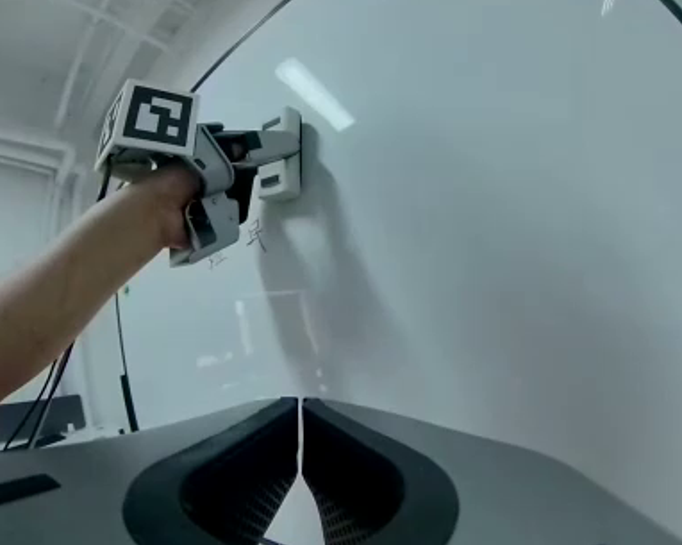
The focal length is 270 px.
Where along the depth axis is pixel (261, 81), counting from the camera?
About 0.359 m
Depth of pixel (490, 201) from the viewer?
About 0.220 m
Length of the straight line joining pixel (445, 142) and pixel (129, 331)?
About 0.793 m
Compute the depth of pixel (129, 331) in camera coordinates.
About 0.577 m
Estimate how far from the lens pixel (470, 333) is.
About 0.227 m
